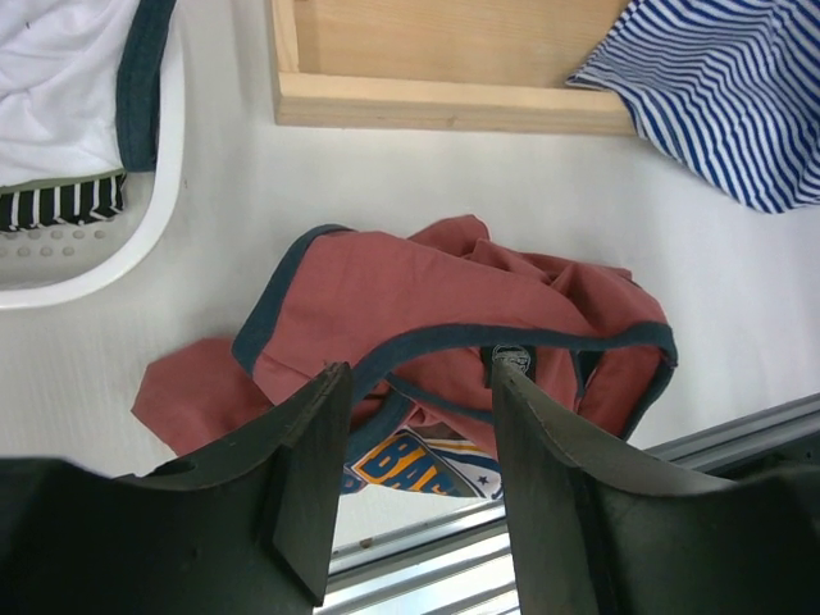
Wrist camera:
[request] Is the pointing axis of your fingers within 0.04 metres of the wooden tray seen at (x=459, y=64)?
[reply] No.
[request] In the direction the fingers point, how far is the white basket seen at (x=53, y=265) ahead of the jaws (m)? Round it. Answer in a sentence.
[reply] It's 0.14 metres.
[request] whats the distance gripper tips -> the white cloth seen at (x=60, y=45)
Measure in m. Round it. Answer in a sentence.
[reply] Distance is 0.23 metres.
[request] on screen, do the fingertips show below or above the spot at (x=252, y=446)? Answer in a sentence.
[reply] The fingertips appear above the spot at (x=252, y=446) in the camera image.
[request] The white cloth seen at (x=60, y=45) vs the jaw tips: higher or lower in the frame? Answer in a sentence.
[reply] In the frame, the white cloth seen at (x=60, y=45) appears higher than the jaw tips.
